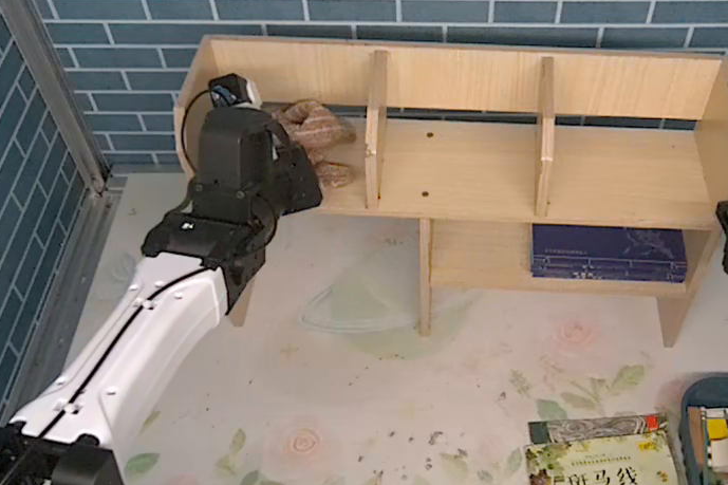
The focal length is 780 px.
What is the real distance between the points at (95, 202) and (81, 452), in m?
0.878
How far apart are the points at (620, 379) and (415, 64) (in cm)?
47.5
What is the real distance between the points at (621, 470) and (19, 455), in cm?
65.6
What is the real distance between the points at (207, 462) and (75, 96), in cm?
58.9
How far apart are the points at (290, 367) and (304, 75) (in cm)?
37.7
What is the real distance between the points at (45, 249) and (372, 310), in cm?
48.9
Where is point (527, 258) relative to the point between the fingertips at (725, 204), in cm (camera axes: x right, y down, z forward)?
-19.3, 6.1, 13.3
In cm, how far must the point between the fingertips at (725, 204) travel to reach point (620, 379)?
29.0
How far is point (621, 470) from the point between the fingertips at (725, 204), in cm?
33.0
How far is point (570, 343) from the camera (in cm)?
103.5
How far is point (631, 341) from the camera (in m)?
1.038
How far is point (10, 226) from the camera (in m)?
1.029
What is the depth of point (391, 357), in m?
1.018
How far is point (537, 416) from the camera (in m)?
0.964
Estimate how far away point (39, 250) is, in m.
1.115
